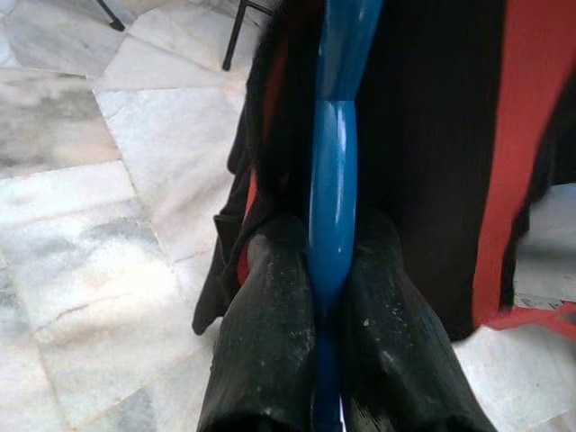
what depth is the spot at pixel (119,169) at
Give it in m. 0.852 m
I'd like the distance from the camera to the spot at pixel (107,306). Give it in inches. 28.1 in
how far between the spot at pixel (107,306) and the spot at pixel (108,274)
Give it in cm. 6.6 cm
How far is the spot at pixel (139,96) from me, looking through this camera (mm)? 951 mm
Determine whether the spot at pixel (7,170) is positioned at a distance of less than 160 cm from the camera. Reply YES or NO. YES
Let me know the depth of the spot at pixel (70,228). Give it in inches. 30.3 in
